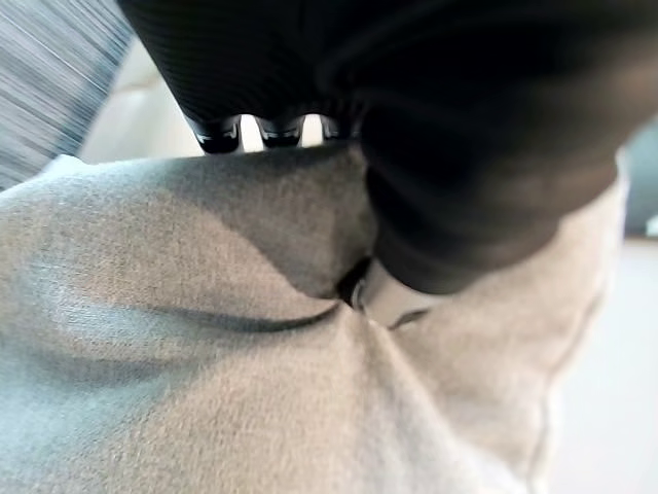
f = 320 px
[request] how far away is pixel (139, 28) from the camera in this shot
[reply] 6.1 cm
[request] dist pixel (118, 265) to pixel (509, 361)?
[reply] 13.0 cm
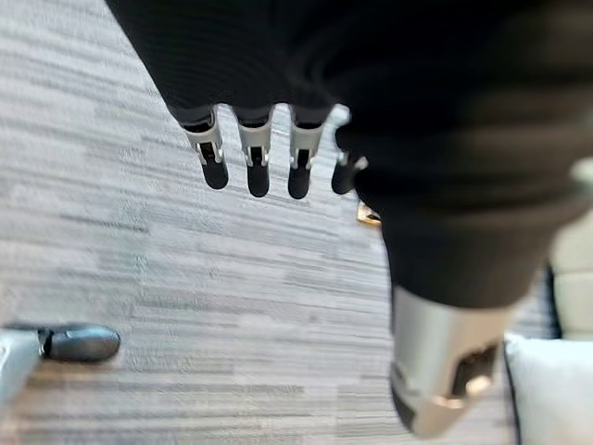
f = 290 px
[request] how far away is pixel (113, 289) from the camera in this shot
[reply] 53.8 cm
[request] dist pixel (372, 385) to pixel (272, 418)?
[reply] 25.3 cm
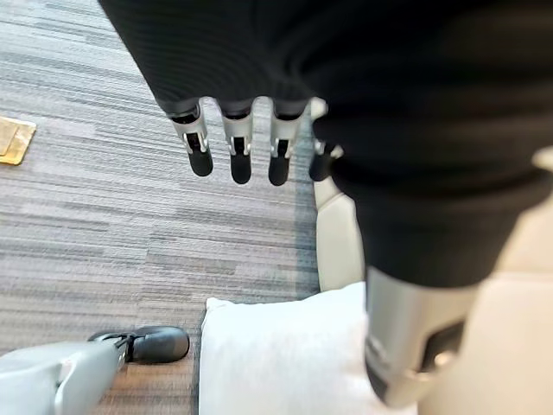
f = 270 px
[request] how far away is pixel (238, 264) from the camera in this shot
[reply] 61.1 cm
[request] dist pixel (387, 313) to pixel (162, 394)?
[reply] 57.9 cm
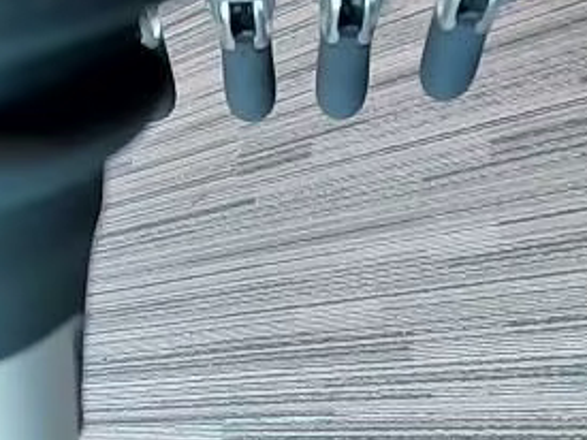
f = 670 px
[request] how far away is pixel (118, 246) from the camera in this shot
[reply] 95.7 cm
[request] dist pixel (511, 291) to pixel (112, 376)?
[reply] 51.8 cm
